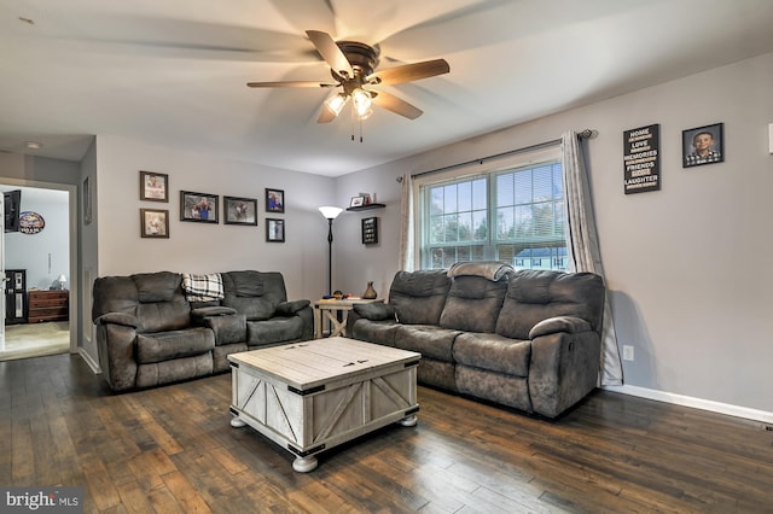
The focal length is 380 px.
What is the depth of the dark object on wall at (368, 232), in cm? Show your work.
Opposite edges: (369, 217), (370, 245)
Real size ≈ 39.3 cm
Apparent size = √((370 − 369)² + (245 − 217)²) = 28 px
Distance from the camera = focal length × real size ÷ apparent size = 380 × 39.3 ÷ 28 = 533.4 cm
